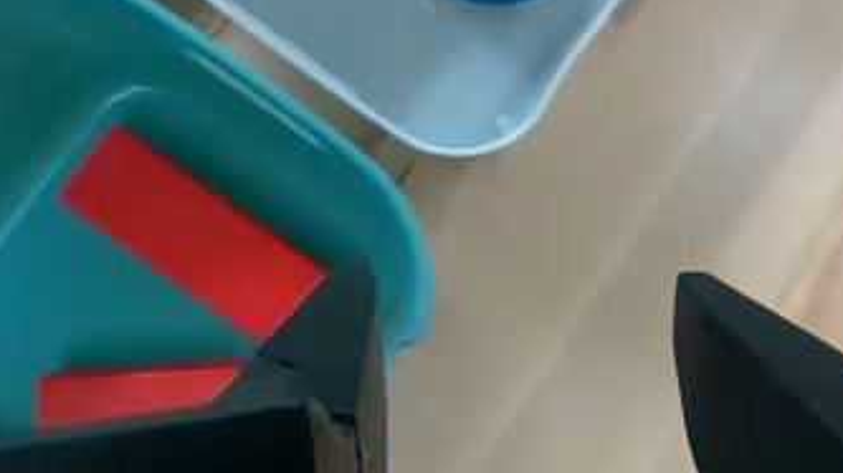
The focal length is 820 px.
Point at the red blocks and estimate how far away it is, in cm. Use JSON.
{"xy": [188, 236], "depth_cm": 25.2}
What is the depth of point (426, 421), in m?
0.265
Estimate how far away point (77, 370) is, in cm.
25.6
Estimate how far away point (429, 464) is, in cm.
26.4
